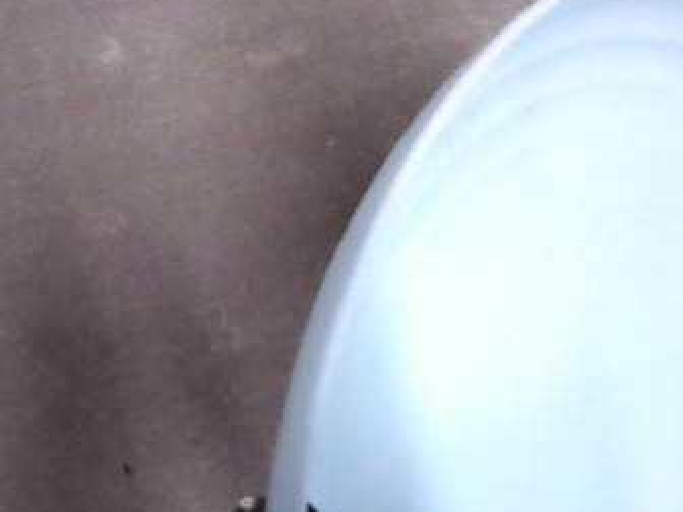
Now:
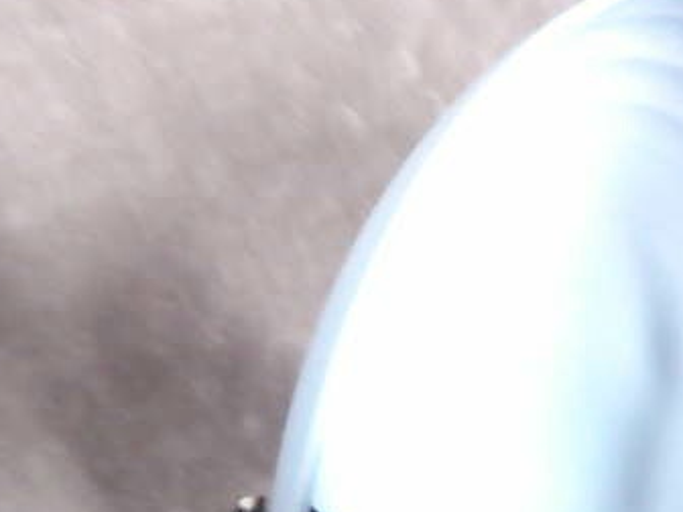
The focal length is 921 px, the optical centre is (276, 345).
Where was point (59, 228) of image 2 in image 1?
hidden
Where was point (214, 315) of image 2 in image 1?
hidden
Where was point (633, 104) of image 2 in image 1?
moved
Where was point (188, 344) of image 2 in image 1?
hidden
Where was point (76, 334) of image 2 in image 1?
hidden
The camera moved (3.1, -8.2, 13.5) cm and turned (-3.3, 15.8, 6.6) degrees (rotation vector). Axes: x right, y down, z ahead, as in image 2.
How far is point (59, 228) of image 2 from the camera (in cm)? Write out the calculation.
Same point in image 1: hidden, so can't triangulate
Depth ≈ 29.3 cm
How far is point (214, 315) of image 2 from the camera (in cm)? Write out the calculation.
Same point in image 1: hidden, so can't triangulate
Depth ≈ 29.8 cm
